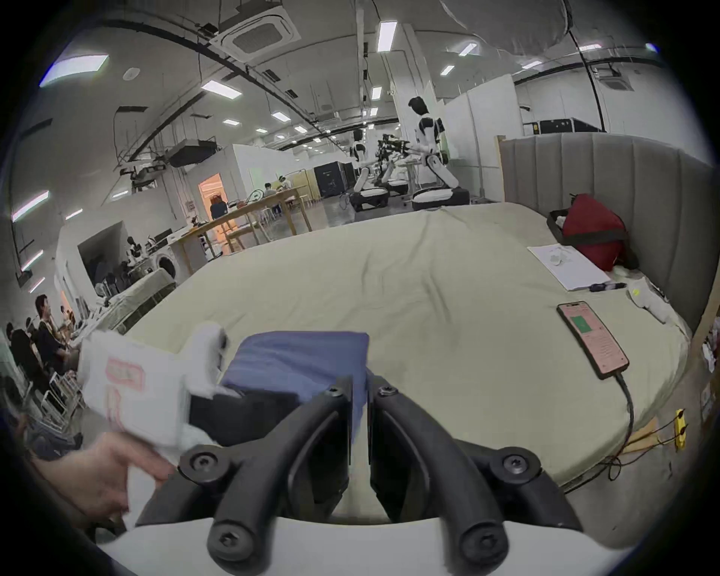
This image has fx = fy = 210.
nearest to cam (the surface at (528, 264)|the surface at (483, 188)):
The surface at (528, 264).
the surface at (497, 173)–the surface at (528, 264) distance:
2781 millimeters.
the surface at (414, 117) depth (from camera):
4206 millimeters.
